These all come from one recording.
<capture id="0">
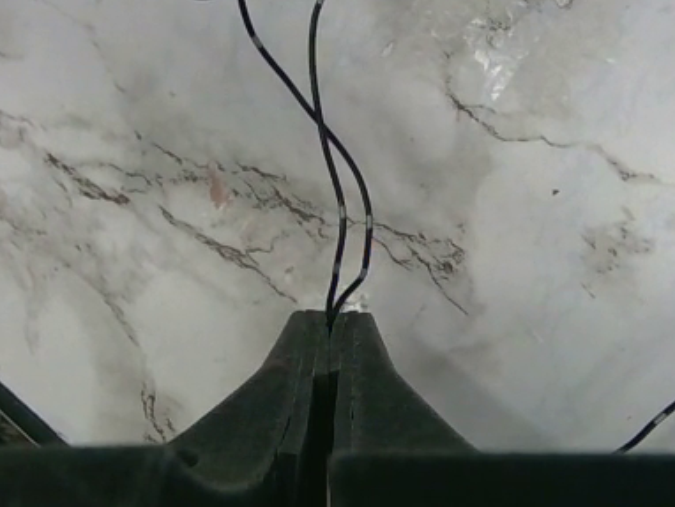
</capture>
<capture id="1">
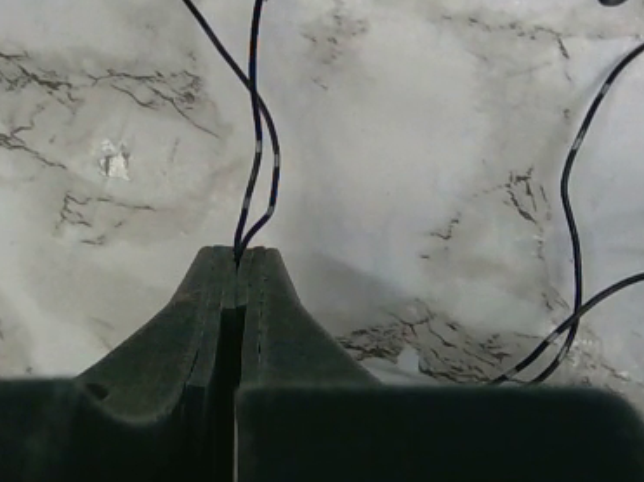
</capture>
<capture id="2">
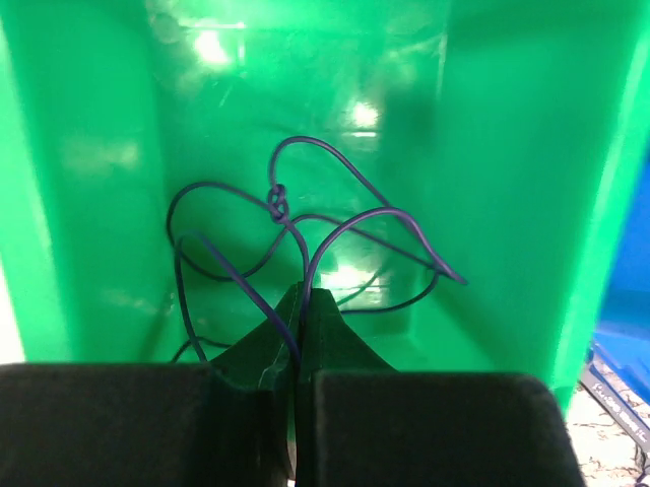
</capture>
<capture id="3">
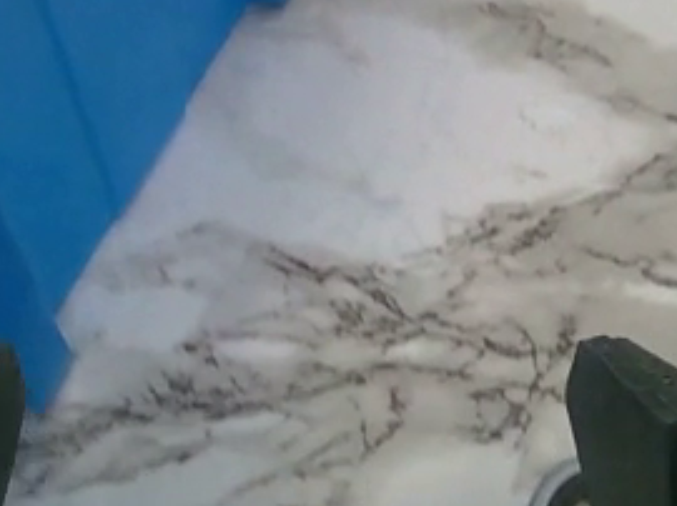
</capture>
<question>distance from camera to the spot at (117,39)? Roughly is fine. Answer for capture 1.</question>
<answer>Around 176 millimeters.</answer>
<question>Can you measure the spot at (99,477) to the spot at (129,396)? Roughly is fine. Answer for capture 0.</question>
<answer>Looks like 180 millimeters.</answer>
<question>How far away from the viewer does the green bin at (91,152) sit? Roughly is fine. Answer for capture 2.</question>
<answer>It's 77 millimeters away.</answer>
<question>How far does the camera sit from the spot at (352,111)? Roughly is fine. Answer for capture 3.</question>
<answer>It's roughly 264 millimeters from the lens.</answer>
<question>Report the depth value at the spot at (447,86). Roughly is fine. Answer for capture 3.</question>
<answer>I'd say 267 millimeters.</answer>
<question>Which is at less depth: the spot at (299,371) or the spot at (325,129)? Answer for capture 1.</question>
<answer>The spot at (299,371) is in front.</answer>
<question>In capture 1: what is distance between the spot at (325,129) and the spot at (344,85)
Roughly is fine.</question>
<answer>About 12 millimeters apart.</answer>
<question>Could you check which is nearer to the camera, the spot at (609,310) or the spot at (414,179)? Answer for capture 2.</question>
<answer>the spot at (609,310)</answer>
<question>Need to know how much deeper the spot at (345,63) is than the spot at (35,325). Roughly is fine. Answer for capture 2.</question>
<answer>Looks like 65 millimeters.</answer>
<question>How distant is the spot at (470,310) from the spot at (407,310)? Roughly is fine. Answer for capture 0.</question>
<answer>Approximately 16 millimeters.</answer>
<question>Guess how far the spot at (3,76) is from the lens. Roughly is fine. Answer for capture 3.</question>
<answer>I'd estimate 172 millimeters.</answer>
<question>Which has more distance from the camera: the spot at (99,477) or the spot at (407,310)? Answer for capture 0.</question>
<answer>The spot at (407,310) is farther.</answer>
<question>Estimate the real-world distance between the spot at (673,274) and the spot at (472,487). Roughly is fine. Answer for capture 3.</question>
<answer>Close to 72 millimeters.</answer>
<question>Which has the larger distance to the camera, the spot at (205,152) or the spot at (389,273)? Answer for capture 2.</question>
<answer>Probably the spot at (389,273).</answer>
